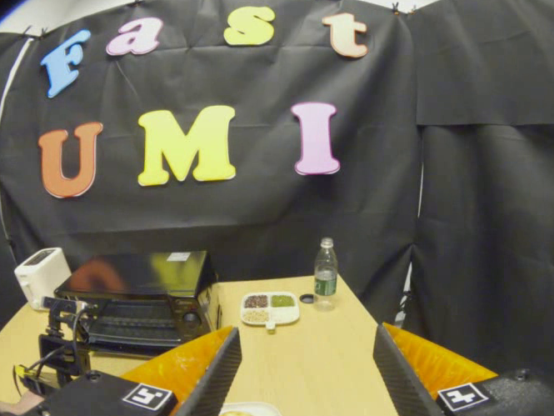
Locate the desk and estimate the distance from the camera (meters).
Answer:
(321, 372), 0.439 meters

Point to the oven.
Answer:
(137,301)

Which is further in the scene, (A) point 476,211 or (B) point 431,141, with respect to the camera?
(B) point 431,141

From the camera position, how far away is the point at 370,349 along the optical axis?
48.6 centimetres

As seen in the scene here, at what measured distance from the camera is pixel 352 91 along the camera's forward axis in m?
0.933

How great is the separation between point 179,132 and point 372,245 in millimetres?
908

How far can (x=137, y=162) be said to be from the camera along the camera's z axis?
0.876 m

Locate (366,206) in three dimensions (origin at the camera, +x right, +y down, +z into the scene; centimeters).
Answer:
(35.7, -1.1, 102.0)

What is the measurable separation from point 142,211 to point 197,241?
24.7cm

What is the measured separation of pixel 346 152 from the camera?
981 millimetres

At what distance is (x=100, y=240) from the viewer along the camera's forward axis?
861mm

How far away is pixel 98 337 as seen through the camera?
45.4cm

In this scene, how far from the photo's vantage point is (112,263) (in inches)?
22.67

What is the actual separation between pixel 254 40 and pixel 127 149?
2.216ft

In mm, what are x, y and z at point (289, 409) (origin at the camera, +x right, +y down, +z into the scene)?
(9, 405, 346)

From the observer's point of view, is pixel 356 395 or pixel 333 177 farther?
pixel 333 177

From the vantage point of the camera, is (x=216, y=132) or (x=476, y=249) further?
(x=216, y=132)

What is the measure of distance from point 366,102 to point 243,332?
3.305 ft

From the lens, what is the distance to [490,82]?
57.7cm
